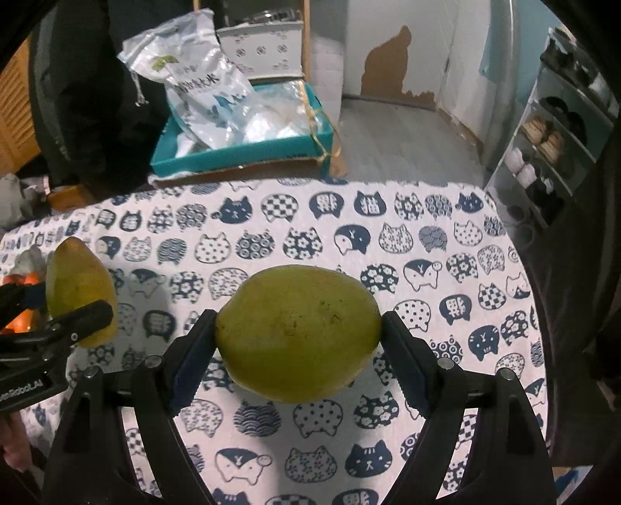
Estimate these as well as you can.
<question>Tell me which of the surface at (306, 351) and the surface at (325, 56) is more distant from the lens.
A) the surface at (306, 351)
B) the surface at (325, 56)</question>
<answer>B) the surface at (325, 56)</answer>
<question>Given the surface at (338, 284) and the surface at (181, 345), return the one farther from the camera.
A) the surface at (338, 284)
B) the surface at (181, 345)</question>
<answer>A) the surface at (338, 284)</answer>
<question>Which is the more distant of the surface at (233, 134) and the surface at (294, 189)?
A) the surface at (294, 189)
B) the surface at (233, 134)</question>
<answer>B) the surface at (233, 134)</answer>
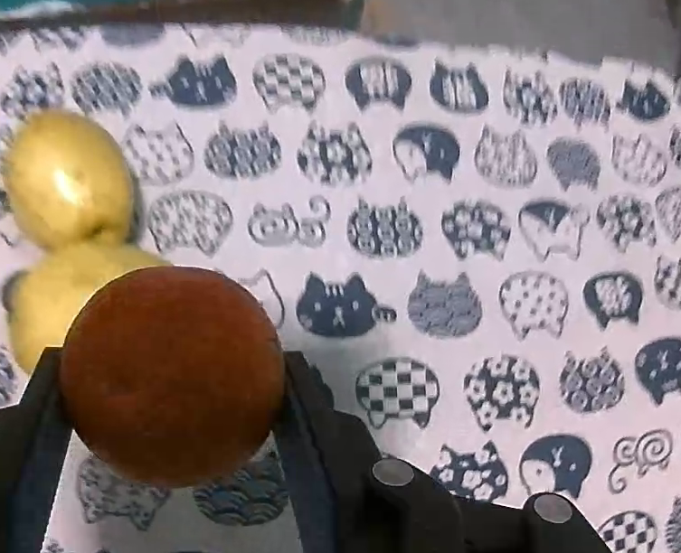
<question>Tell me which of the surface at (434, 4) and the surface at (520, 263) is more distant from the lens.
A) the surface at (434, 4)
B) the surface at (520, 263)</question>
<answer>A) the surface at (434, 4)</answer>
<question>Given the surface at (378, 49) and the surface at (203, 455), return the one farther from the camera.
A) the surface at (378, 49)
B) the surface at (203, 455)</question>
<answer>A) the surface at (378, 49)</answer>
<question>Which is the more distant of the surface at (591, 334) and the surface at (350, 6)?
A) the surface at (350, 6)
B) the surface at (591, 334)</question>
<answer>A) the surface at (350, 6)</answer>
